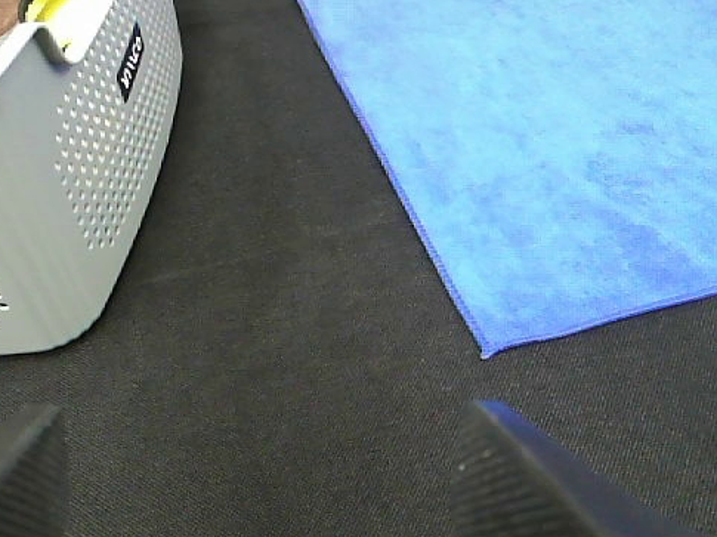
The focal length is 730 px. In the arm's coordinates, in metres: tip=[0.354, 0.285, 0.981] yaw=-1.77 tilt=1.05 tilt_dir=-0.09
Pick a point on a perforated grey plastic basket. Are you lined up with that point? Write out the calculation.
Perforated grey plastic basket: at (12, 237)
Spot straight below the gripper: below the image
Offset right in the image ≈ -0.147 m
Offset up in the image ≈ 0.189 m
Image right, in the arm's axes = (cos(yaw), sin(yaw)) = (cos(-1.77), sin(-1.77)) = (-0.198, -0.980)
Image up, in the arm's axes = (-sin(yaw), cos(yaw)) = (0.980, -0.198)
Move = offset right × image right + offset up × image up = -0.147 × (-0.198, -0.980) + 0.189 × (0.980, -0.198) = (0.214, 0.107) m
New position = tip + move = (0.354, 0.285) + (0.214, 0.107) = (0.568, 0.392) m
Distance to move = √(0.214² + 0.107²) = 0.239 m
Lined up (within 0.02 m)? 0.239 ≥ 0.02, so no
